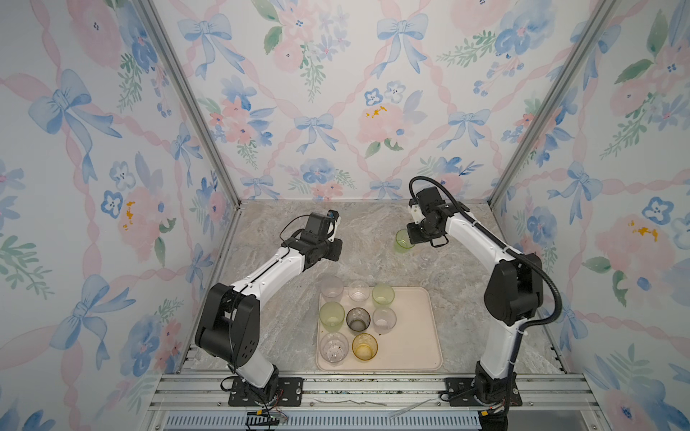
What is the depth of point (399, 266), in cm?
103.0
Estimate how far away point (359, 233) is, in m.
1.133
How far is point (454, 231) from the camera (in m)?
0.655
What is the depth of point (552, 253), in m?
0.921
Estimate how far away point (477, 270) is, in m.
1.026
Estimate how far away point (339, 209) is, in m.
1.224
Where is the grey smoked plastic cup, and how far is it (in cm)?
(358, 319), 87.8 cm
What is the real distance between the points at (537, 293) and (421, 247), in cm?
56.3
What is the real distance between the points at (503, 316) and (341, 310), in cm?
44.1
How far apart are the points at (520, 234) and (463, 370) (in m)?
0.618
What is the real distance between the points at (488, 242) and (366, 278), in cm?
50.6
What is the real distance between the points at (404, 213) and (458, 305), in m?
0.453
